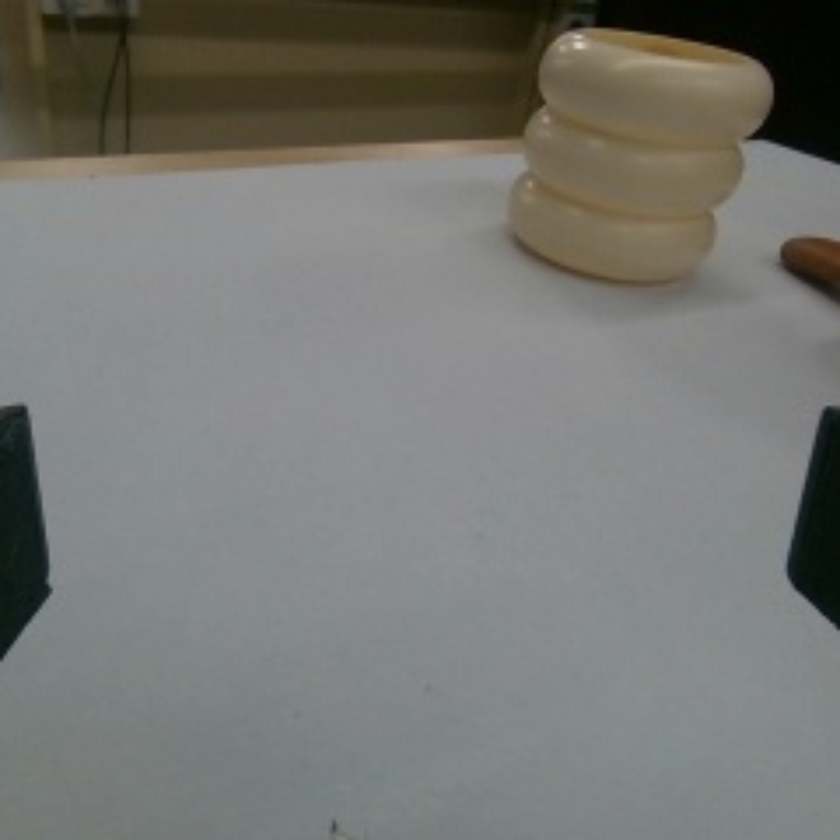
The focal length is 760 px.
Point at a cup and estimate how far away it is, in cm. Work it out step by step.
Pixel: (642, 159)
Endpoints: (527, 130), (738, 183)
Span in the image = √((738 - 527)² + (183 - 130)²) = 218 px
True span ≈ 9.9 cm
Distance = focal length × true span / span in the image = 760 × 9.9 / 218 = 34.5 cm
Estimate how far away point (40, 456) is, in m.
0.216
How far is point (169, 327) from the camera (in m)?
0.288
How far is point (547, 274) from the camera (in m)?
0.368
